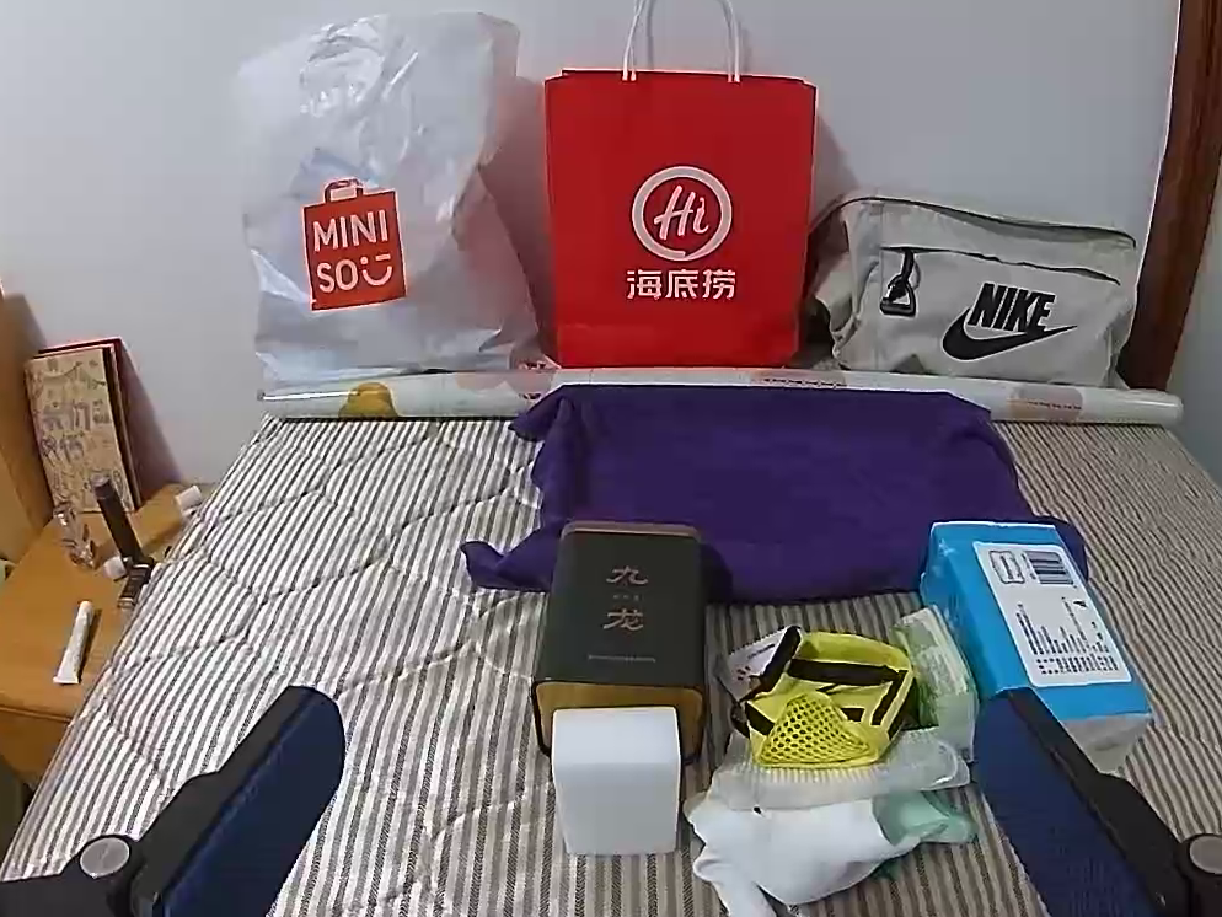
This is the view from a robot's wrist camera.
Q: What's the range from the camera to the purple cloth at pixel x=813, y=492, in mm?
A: 551mm.
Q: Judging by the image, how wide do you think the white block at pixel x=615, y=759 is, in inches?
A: 1.9in.
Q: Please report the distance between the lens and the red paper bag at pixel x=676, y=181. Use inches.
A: 23.7in.
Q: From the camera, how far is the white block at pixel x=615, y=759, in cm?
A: 27.6cm.
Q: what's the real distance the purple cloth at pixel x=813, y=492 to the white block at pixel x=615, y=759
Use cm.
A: 31.9cm.
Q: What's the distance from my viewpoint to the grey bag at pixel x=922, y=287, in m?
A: 0.650m.
